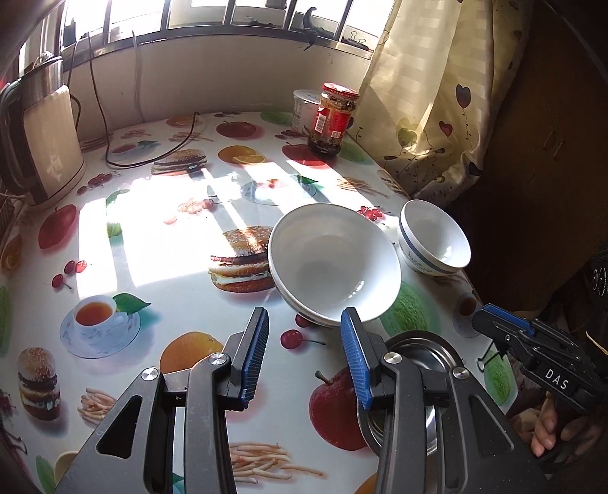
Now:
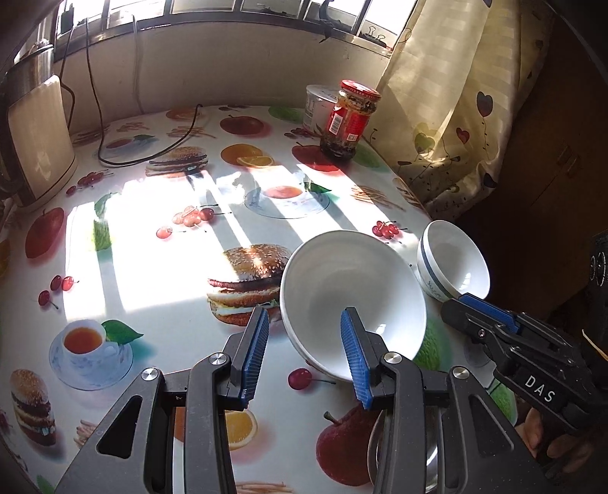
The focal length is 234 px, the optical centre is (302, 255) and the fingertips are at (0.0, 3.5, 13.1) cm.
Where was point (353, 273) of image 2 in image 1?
[334, 239]
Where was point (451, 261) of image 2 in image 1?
[432, 236]
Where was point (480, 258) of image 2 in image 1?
[459, 232]
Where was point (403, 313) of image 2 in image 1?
[381, 274]
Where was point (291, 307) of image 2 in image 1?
[281, 269]
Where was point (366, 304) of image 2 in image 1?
[349, 268]
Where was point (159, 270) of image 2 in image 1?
[166, 250]
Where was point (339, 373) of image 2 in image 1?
[329, 319]
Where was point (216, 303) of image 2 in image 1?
[216, 274]
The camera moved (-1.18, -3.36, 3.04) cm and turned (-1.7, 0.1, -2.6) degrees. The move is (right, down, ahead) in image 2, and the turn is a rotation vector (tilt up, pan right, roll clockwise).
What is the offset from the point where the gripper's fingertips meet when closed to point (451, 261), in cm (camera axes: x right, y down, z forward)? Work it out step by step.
Same point in image 1: (432, 236)
Lens distortion: too large to triangulate
Estimated depth: about 26.3 cm
Right of the camera: about 19.6 cm
Down from the camera: about 0.8 cm
From the fingertips = (right, down, depth) - fingertips = (19.6, 0.8, 26.3) - (0.0, 3.5, 13.1) = (19.6, -2.7, 13.2) cm
Between the fingers? no
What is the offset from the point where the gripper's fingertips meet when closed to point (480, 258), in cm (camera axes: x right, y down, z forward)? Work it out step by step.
Same point in image 1: (459, 232)
Lens distortion: too large to triangulate
Estimated depth: about 24.5 cm
Right of the camera: about 23.6 cm
Down from the camera: about 0.4 cm
From the fingertips = (right, down, depth) - fingertips = (23.6, 0.4, 24.5) - (0.0, 3.5, 13.1) = (23.6, -3.1, 11.4) cm
Between the fingers? no
